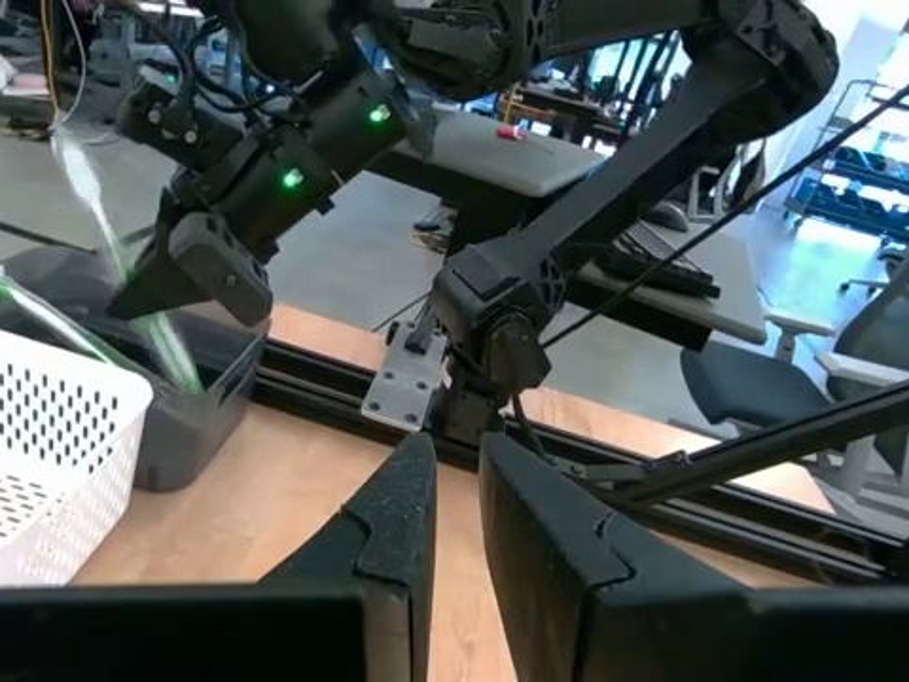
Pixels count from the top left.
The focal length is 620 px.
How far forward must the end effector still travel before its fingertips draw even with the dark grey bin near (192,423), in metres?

Approx. 0.237 m.

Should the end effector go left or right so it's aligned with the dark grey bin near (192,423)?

Left.

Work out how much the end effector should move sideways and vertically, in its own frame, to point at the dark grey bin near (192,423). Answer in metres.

0.135 m left, 0.115 m down.

